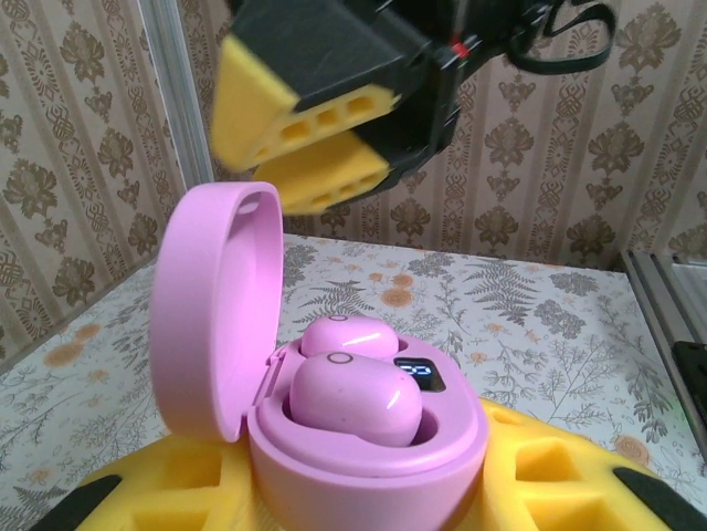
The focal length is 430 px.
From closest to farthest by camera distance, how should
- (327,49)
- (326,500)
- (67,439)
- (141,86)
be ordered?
1. (326,500)
2. (327,49)
3. (67,439)
4. (141,86)

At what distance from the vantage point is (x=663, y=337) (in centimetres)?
49.3

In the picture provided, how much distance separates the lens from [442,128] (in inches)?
7.45

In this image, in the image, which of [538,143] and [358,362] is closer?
[358,362]

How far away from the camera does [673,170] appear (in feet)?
1.90

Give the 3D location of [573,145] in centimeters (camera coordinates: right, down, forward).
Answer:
(30.4, -16.9, 59.9)

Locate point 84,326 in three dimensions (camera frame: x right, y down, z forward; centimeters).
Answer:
(-34.9, 7.7, 54.5)

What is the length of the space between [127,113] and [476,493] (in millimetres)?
742

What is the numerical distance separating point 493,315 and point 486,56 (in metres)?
0.41

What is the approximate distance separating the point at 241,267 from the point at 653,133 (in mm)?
657

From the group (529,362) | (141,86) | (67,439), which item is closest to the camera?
(67,439)

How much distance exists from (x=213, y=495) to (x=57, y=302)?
2.128 ft

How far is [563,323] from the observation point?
52.3 centimetres

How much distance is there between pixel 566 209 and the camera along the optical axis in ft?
2.13

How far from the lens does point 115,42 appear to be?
61.2 cm

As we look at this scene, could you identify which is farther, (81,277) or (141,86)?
(141,86)

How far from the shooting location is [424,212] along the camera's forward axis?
0.72 meters

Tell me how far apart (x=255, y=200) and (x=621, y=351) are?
52.1 centimetres

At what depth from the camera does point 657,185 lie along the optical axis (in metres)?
0.59

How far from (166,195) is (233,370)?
763 mm

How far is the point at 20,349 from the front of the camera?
53.4 cm

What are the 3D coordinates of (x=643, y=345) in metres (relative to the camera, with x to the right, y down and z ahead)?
(0.326, 0.090, 0.485)
